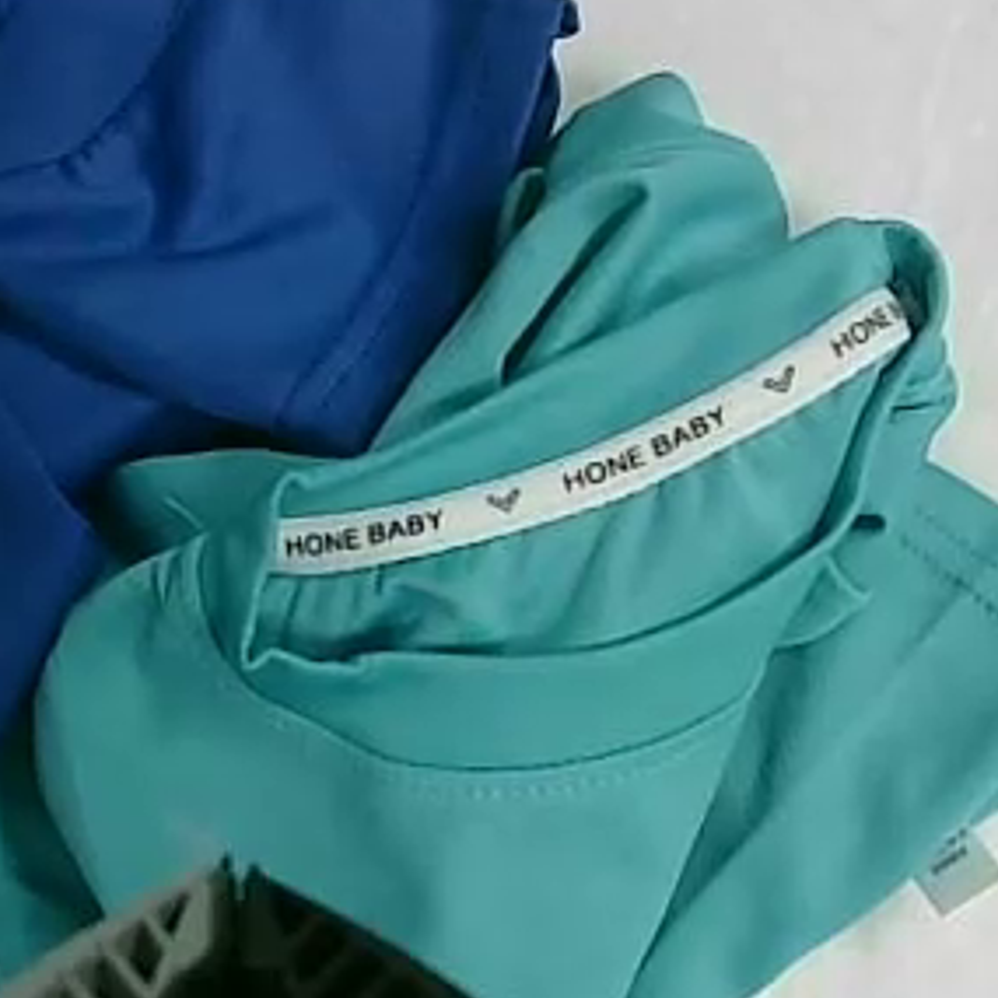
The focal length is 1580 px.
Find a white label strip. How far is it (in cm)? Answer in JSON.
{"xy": [625, 463], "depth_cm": 25.8}
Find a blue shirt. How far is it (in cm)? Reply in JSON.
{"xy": [152, 173], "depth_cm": 30.7}
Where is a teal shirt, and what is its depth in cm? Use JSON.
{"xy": [600, 688], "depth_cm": 25.8}
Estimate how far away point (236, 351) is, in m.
0.294
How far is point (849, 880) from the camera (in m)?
0.279
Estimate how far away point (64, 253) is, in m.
0.299
